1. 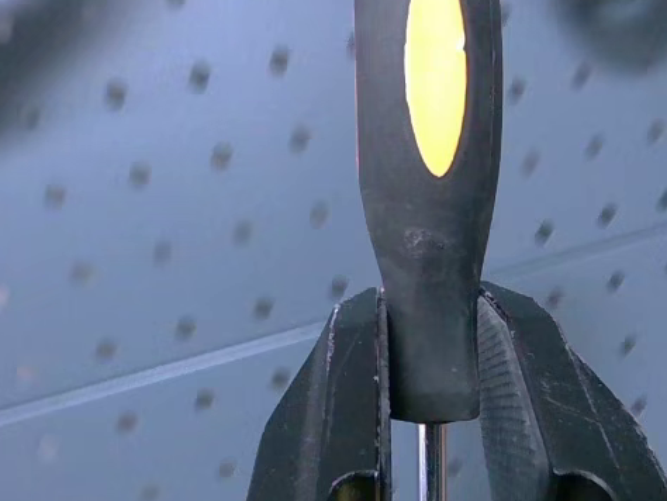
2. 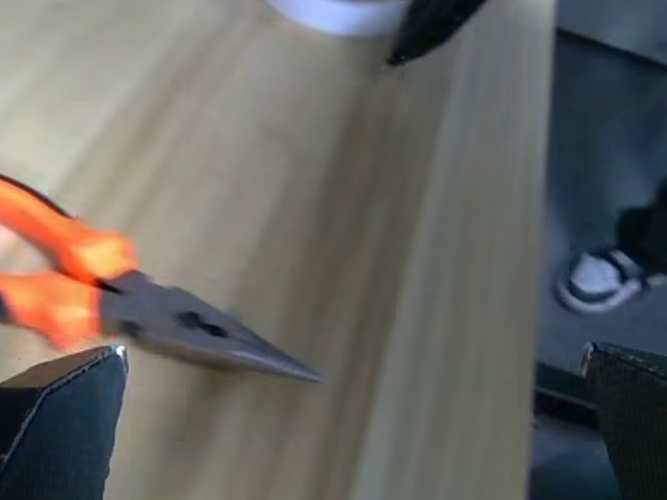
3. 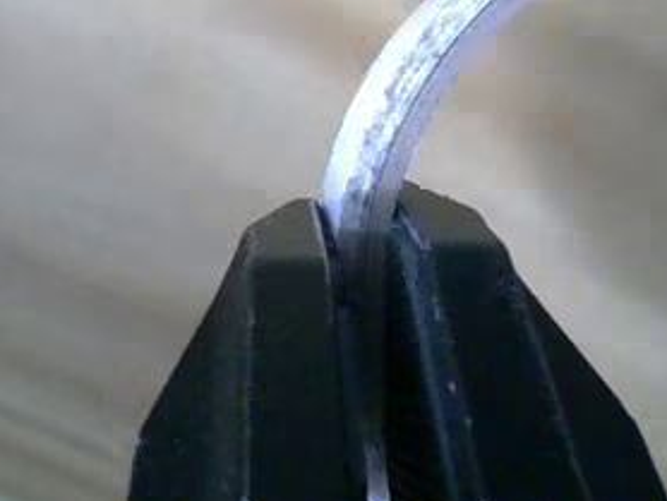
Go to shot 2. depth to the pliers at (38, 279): 20.4 cm.
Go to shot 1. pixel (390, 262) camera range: 9.0 cm.
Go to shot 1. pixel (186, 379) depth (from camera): 18.4 cm.
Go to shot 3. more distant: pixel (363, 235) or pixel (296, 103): Pixel (296, 103).
